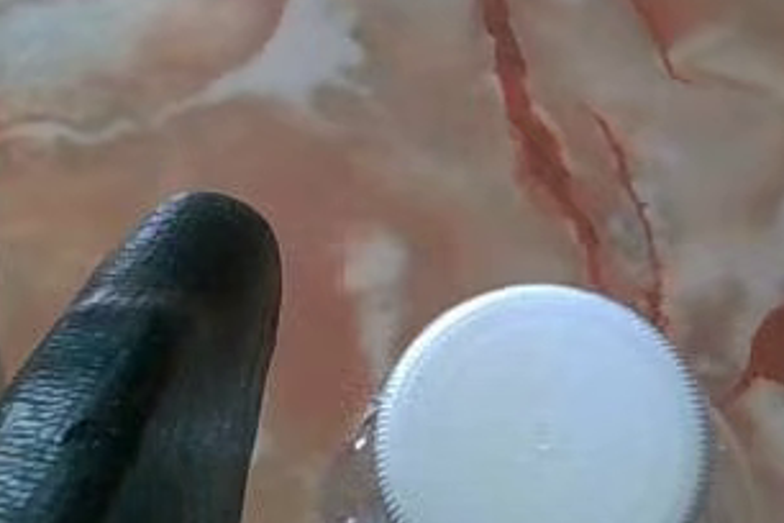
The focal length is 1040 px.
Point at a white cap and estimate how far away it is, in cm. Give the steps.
Position in the image: (541, 431)
Edges: (375, 449), (708, 449)
Size in pixels = 708 - 375 = 333 px
Physical size ≈ 2.7 cm
Depth = focal length · physical size / size in pixels = 1040 · 2.7 / 333 = 8.4 cm
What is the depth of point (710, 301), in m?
0.233
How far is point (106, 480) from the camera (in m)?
0.063
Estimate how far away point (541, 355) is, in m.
0.088
